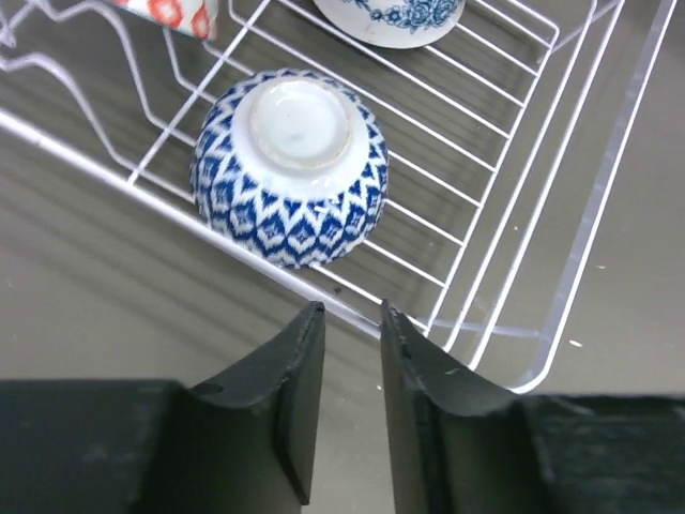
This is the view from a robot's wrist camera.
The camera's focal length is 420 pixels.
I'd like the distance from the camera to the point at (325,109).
~20.2 cm.
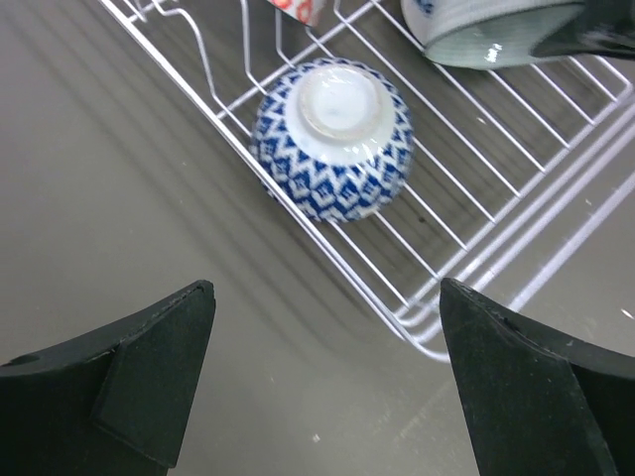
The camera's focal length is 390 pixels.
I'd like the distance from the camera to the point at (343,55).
~32.2 cm.
